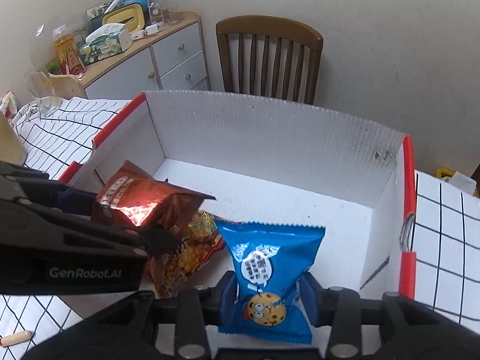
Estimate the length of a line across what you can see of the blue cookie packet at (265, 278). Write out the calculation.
True size ≈ 6.2 cm
Edge pixels: (261, 338), (270, 224)
Size in pixels = sqrt((270 - 261)^2 + (338 - 224)^2) = 114 px
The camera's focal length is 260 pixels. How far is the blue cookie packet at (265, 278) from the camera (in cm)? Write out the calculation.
Distance = focal length * true size / size in pixels = 260 * 6.2 / 114 = 14.1 cm
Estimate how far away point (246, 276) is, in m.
0.131
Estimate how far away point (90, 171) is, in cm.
20.2
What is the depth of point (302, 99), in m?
0.885
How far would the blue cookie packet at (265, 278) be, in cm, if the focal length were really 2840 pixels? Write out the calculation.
Distance = focal length * true size / size in pixels = 2840 * 6.2 / 114 = 154.5 cm
